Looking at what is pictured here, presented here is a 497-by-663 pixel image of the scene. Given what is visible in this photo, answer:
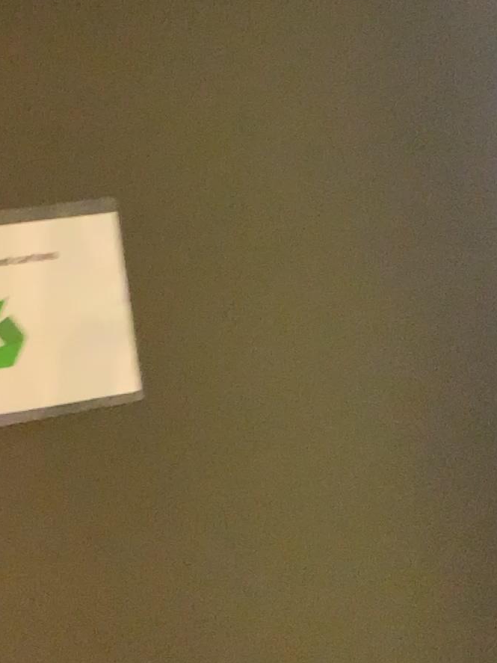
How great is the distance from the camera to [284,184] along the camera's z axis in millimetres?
930

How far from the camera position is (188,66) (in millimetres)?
900

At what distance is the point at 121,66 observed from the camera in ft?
2.88

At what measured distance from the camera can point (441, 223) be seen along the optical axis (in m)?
0.98

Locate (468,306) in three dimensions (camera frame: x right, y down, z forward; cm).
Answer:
(18, -2, 99)

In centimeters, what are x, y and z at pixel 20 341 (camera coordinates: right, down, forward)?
(-16, 1, 85)

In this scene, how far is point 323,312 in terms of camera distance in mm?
943

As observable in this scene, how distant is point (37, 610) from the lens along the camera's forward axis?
2.82 ft

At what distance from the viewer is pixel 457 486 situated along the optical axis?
0.99 m

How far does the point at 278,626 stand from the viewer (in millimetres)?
930

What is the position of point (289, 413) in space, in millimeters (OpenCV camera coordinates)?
(32, 64, 933)

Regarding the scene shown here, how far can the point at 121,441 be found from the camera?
0.88 metres
